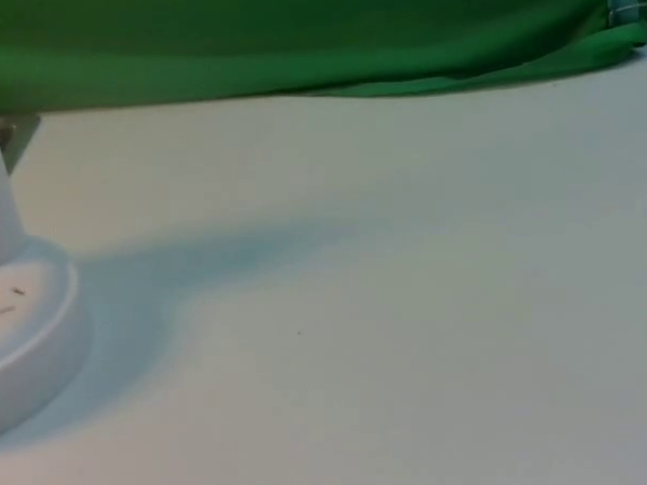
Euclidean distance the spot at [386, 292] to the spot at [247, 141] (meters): 0.189
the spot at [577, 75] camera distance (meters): 0.630
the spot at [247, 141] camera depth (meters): 0.592
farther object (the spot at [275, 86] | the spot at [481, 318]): spot at [275, 86]
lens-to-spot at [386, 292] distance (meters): 0.439
